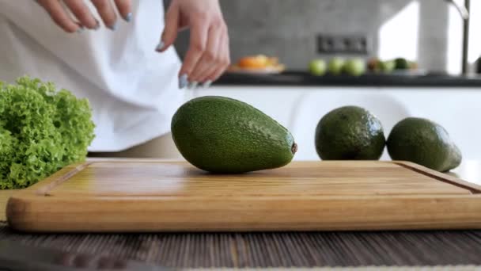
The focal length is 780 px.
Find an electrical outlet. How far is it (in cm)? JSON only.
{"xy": [342, 43], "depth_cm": 347.4}
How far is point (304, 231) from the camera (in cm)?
130.9
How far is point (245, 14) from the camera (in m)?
3.460
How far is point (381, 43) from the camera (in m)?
3.484
